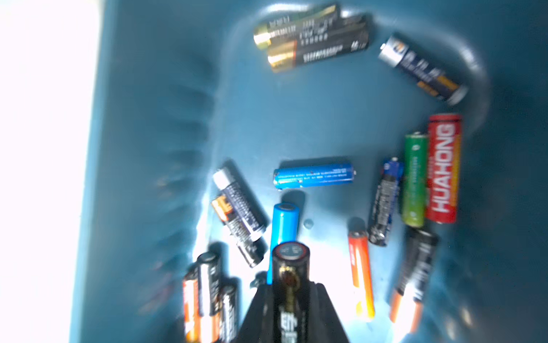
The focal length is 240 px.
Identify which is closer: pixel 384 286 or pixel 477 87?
pixel 477 87

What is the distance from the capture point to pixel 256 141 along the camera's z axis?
0.137 meters

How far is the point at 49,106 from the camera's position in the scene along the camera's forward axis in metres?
0.168

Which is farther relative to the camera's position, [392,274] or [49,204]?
[49,204]

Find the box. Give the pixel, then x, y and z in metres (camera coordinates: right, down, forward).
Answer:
[150, 133], at (-0.053, -0.015, 0.105)

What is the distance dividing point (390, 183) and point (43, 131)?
227 millimetres

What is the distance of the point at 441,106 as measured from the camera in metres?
0.117

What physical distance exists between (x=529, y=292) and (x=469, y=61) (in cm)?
9.1

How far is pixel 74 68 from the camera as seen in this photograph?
0.159m

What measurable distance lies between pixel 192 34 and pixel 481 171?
5.72 inches

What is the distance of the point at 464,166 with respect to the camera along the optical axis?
0.119m

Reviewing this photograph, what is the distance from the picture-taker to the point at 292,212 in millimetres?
130

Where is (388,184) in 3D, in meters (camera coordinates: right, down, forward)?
(0.058, 0.006, 0.122)

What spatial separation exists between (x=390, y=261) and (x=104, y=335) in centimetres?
14.1

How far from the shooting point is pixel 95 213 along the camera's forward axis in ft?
0.304

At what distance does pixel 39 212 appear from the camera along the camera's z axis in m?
0.184

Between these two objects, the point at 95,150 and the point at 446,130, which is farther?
the point at 446,130

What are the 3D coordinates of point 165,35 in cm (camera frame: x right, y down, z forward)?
(-4.2, -5.0, 9.5)
